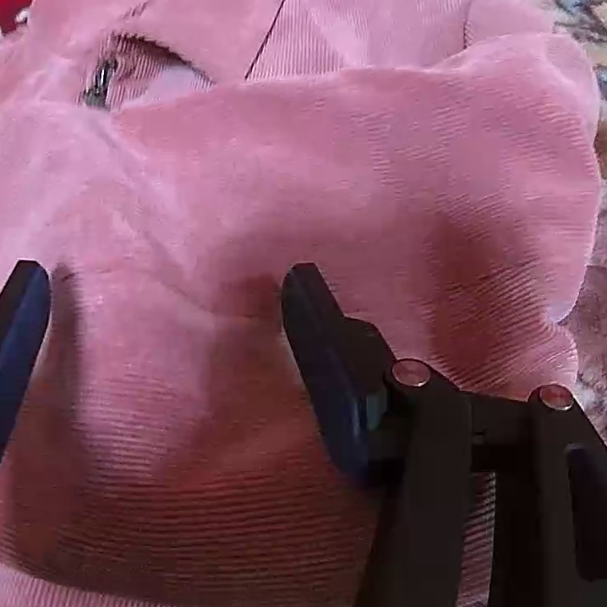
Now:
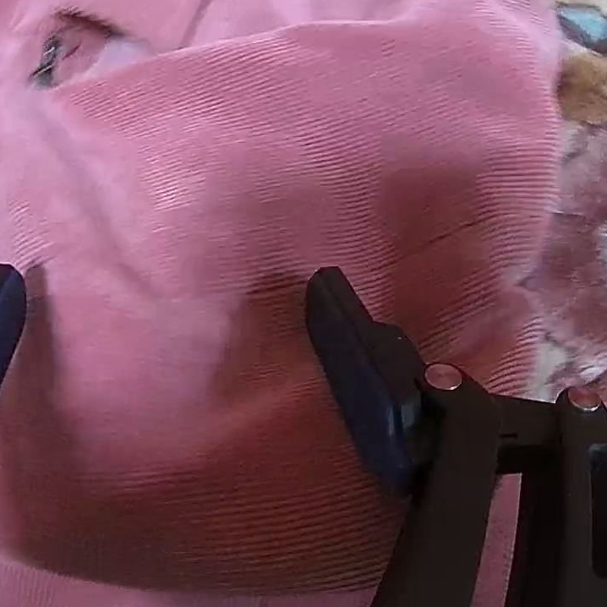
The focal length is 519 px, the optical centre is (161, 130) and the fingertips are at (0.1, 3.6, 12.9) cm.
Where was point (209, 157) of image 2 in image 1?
[267, 186]
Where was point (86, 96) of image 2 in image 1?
[146, 120]
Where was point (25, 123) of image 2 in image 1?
[81, 141]
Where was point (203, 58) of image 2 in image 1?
[266, 92]
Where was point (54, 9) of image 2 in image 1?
[111, 32]
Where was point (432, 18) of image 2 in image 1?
[486, 70]
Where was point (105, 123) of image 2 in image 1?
[165, 147]
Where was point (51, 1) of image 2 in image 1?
[106, 23]
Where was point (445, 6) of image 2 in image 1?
[498, 60]
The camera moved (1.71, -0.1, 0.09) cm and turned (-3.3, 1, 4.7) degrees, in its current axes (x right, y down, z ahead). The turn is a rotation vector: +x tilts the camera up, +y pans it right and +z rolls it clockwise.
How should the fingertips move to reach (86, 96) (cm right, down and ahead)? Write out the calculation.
Match in image 1: (146, 120)
Lens distortion: small
With the camera's turn undone = (146, 120) rotated by (3.3, -1, -4.7) degrees = (135, 92)
Shift in x = 135 - 86 = 49 px
Pixels from centre = 135 - 161 = -26 px
Depth = (focal length * move right - pixels from centre * move ahead) / shift = (519 * 1.71 - (-26) * 0.09) / 49 = (887.49 - (-2.34)) / 49 = 889.83 / 49 = 18.2 cm
Right of the camera = (x - centre x) * depth / focal length = (86 - 161) * 18.2 / 519 = -2.6 cm
Down from the camera = (y - centre y) * depth / focal length = (96 - 130) * 18.2 / 519 = -1.2 cm
From the fingertips = (right, down, depth) - fingertips = (-2.6, -1.2, 18.2) - (0.1, 3.6, 12.9) = (-2.7, -4.8, 5.3) cm
Is that point where the fingertips would close? no
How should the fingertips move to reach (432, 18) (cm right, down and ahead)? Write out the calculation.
Match in image 1: (486, 70)
Lens distortion: too large to triangulate
Depth by eye ~ 13.8 cm
Right of the camera ~ 8.2 cm
Down from the camera ~ -3.4 cm
From the fingertips = (right, down, depth) - fingertips = (8.2, -3.4, 13.8) - (0.1, 3.6, 12.9) = (8.1, -7.0, 0.9) cm
Is that point where the fingertips would close? no
